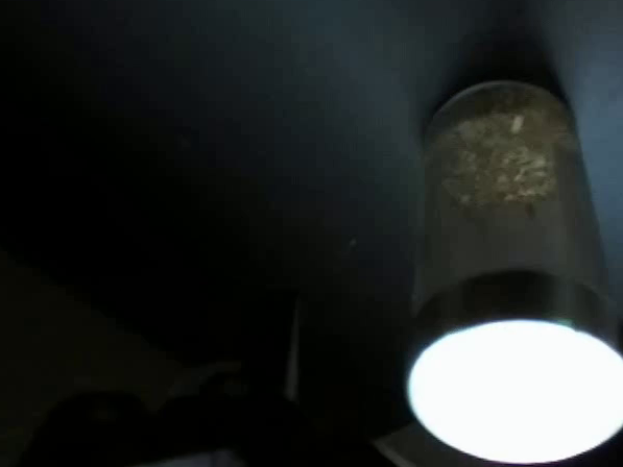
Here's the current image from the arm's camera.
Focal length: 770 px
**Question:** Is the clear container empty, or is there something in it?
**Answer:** It is partly filled with small, pale brownish bits.

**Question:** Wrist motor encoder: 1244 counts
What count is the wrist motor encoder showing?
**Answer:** The wrist motor encoder is showing 1244 counts.

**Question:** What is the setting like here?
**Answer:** It is a very dark scene with a plain, dark bluish surface.

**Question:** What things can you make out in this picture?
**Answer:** A clear container with a bright white end, and dim dark shapes

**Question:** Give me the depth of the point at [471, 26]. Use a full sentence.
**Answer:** The estimated depth of the point at [471, 26] from the camera is 201 millimetres.

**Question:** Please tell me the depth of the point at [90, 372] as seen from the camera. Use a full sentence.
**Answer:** By my estimate, the point at [90, 372] is 265 millimetres from the camera.

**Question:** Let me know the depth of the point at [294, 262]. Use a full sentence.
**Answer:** The point at [294, 262] has a depth from the camera of 261 millimetres.

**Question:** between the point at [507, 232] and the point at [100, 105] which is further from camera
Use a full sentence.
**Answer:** Ranking the point at [507, 232] and the point at [100, 105] by depth, the farther comes out as the point at [100, 105].

